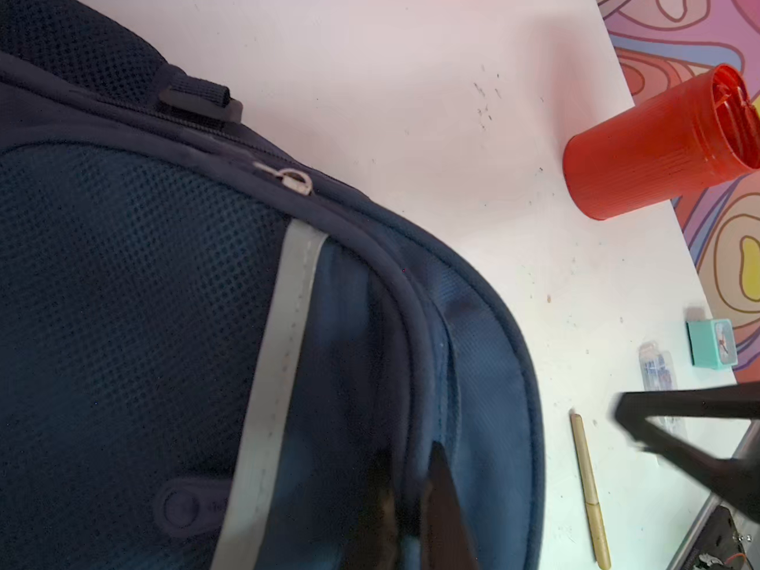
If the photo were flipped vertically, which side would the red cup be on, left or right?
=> Right
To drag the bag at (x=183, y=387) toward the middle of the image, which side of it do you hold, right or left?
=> Right
